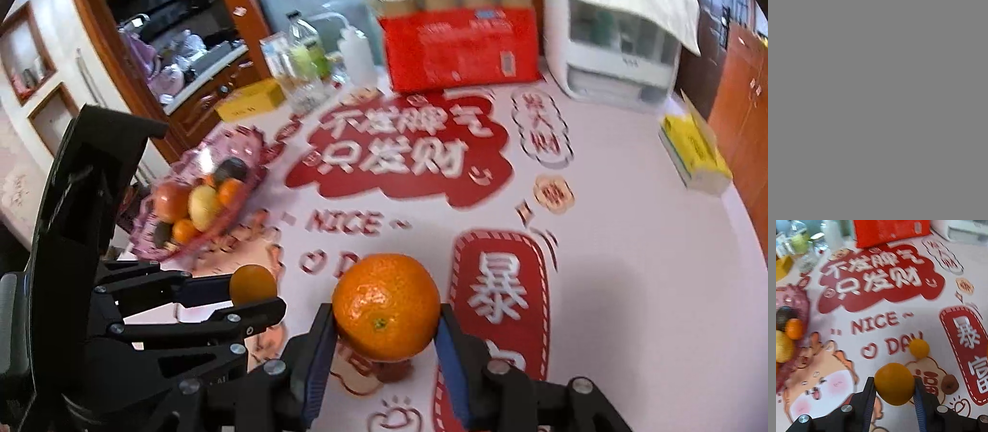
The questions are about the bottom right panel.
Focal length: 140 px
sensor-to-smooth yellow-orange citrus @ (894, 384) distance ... 4 inches
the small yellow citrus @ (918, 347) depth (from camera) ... 9 inches
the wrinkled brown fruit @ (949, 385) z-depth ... 8 inches
